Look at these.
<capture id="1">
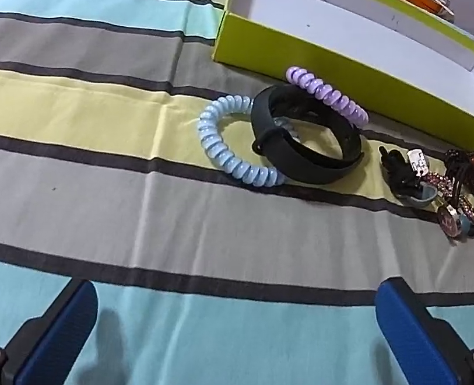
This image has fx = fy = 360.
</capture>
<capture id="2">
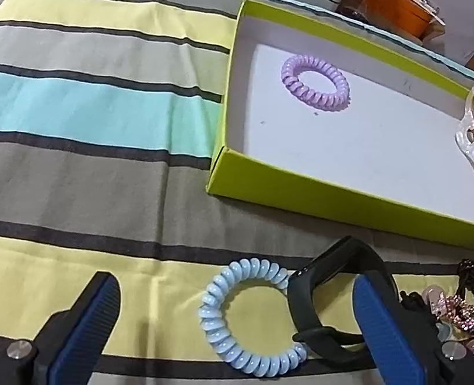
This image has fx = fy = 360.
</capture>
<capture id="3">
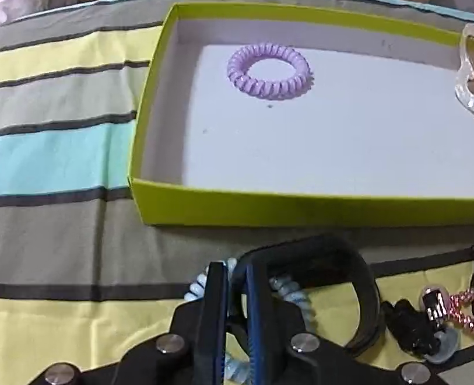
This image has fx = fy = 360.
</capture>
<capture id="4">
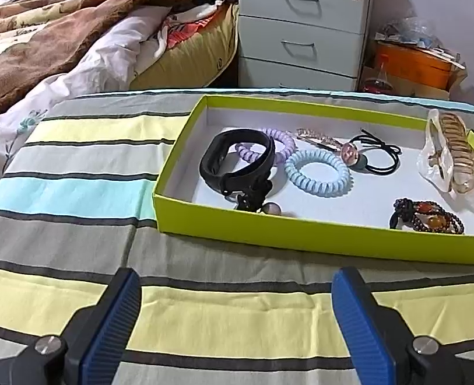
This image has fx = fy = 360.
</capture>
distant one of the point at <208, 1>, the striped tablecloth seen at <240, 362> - the point at <208, 1>
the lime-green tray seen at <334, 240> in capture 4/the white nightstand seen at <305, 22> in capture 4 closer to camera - the lime-green tray
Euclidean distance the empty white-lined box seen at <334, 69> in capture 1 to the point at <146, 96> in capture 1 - 0.109m
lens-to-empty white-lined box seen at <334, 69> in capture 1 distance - 0.198m
